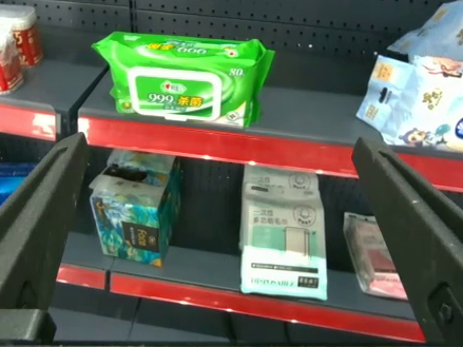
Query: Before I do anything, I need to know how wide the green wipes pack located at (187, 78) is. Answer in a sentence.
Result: The width across the green wipes pack located at (187, 78) works out to 10.3 centimetres.
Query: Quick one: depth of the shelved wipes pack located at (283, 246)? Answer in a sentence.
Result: The shelved wipes pack located at (283, 246) sits 71.0 centimetres from the camera.
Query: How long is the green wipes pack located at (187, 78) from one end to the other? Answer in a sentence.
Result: In the real world, the longest dimension of the green wipes pack located at (187, 78) is about 18.5 centimetres.
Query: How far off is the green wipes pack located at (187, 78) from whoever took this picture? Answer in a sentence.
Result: From the viewpoint of this photo, the green wipes pack located at (187, 78) is 40.9 centimetres away.
